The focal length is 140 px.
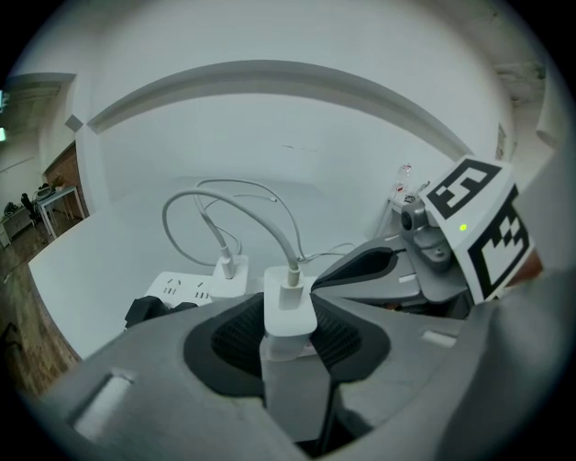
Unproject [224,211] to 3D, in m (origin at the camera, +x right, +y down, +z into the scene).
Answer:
(-0.196, -0.058, 0.399)

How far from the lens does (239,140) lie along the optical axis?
32.18 inches

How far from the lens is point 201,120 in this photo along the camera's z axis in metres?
0.731

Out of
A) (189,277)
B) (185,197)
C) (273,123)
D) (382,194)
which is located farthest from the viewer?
(382,194)

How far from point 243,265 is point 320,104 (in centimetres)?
106.6

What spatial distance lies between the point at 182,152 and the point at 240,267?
1.232 m

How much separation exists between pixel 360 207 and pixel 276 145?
0.798 m

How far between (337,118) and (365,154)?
0.323 metres

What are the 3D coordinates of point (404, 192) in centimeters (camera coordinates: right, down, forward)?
(94.0, -30.3, 90.1)

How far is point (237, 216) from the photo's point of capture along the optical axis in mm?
384

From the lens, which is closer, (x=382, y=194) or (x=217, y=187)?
(x=217, y=187)

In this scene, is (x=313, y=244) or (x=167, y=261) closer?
(x=167, y=261)

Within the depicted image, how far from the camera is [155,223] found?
0.967ft

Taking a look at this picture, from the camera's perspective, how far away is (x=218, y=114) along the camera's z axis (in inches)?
28.39

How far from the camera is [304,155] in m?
0.874

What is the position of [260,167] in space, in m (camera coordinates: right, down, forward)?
(-0.189, -0.443, 0.911)

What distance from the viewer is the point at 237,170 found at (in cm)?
91.5

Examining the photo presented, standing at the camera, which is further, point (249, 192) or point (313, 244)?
point (249, 192)

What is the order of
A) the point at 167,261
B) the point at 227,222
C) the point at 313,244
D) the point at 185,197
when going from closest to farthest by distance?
1. the point at 167,261
2. the point at 313,244
3. the point at 227,222
4. the point at 185,197

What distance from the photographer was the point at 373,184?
3.133 ft

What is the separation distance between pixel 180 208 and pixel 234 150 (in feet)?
2.217

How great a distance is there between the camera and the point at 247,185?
2.341ft

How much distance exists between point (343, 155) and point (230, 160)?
800 mm
